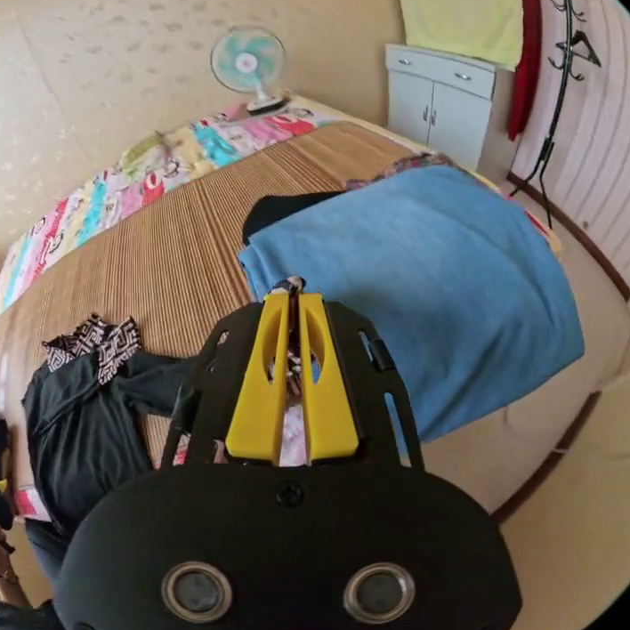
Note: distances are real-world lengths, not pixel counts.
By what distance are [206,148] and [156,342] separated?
1097 millimetres

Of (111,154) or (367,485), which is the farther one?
(111,154)

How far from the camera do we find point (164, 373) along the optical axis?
1.614 ft

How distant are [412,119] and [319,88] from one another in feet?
2.710

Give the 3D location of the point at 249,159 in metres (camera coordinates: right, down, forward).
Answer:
(-0.272, -0.669, 0.930)

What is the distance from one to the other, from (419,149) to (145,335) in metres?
1.062

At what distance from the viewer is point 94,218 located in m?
0.934

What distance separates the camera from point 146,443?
42.4 centimetres

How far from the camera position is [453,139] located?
1455 mm

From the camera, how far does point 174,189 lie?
0.912m

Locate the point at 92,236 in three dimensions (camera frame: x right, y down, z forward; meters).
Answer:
(-1.048, -0.366, 0.850)

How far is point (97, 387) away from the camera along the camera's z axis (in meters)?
0.471

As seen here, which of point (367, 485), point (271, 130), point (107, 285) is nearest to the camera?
point (367, 485)

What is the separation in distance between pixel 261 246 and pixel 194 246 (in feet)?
1.623

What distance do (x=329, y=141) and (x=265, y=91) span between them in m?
0.790

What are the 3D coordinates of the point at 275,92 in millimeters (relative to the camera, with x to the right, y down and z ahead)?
(-226, -1460, 1236)

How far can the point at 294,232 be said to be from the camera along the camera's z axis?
32.4cm

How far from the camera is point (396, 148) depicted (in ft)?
2.589

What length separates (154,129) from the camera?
118.6 centimetres

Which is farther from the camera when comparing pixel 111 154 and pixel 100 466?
pixel 111 154

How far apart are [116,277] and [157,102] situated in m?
1.344

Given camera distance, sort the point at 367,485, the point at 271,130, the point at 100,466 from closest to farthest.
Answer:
the point at 367,485 < the point at 100,466 < the point at 271,130

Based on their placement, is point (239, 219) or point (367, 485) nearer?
point (367, 485)
